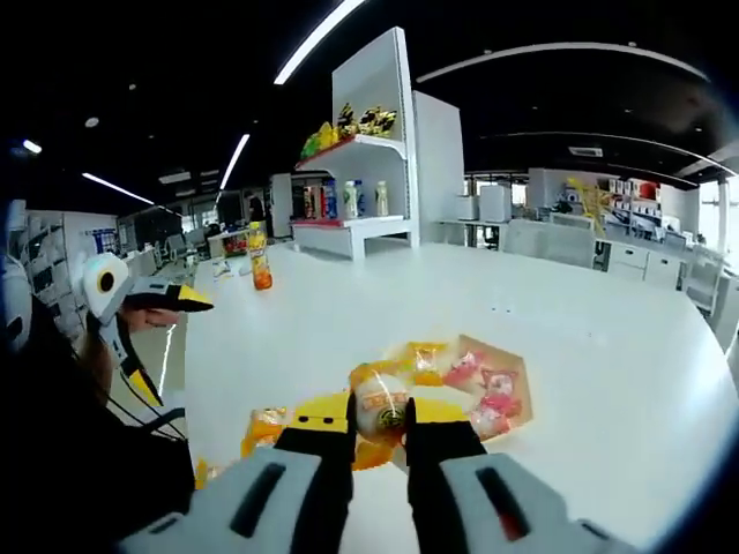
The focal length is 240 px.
what is distance of the bowl at pixel [515, 372] to the camera
[inches] Return JSON.
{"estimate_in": 10.3}
How far is the spot at pixel [370, 419] from me, looking through this camera in inches? Return JSON.
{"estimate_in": 3.7}
Would the spot at pixel [313, 224] be farther from the viewpoint than the yellow-wrapped marshmallow packet at pixel [380, 401]? Return JSON.
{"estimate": true}
